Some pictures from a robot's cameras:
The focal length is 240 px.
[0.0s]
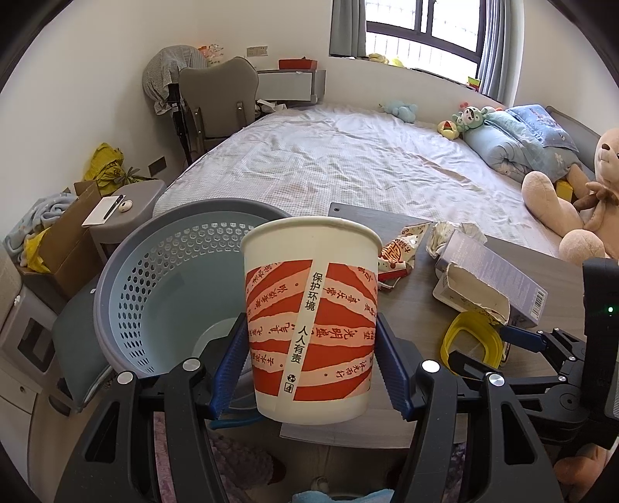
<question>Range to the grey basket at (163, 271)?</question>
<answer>Approx. 12.2 inches</answer>
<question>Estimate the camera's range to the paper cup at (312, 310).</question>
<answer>Approx. 3.3 inches</answer>
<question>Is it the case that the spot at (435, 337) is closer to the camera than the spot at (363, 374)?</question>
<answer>Nope</answer>
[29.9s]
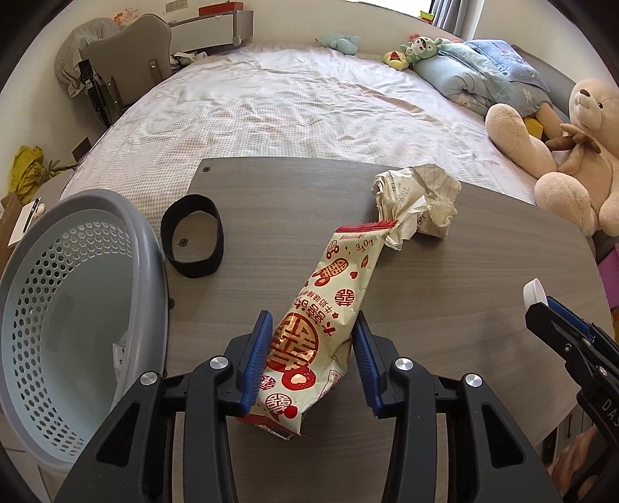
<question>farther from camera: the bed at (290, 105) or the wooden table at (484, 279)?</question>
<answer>The bed</answer>
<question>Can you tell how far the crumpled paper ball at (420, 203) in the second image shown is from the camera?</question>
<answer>Approx. 6.2 inches</answer>
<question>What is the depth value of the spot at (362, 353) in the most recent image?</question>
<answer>Approx. 3.6 inches</answer>
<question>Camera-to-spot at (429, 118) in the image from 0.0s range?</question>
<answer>Approx. 53.1 inches</answer>
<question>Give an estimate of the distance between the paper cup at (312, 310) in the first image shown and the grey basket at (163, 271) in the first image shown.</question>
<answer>Approx. 12.5 inches</answer>
